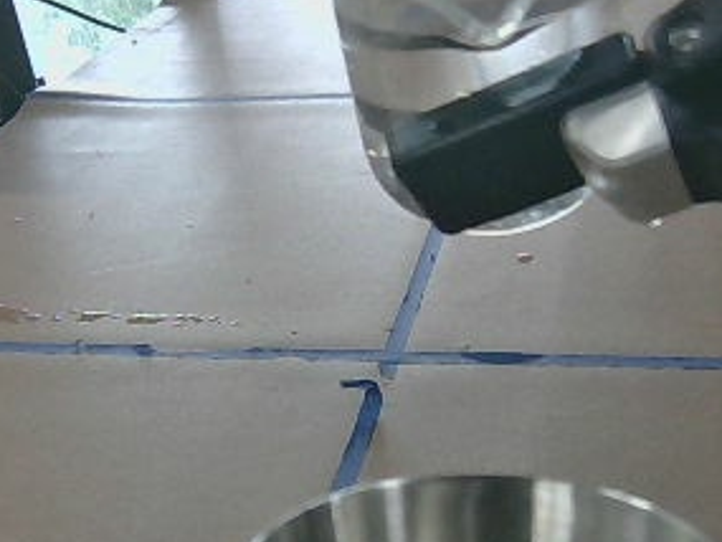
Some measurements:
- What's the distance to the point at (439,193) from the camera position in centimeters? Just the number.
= 16.9
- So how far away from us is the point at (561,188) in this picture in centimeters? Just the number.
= 16.6
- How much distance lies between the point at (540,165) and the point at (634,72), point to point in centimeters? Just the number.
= 1.8
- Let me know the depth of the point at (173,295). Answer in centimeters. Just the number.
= 68.8
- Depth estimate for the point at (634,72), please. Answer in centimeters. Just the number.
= 15.8
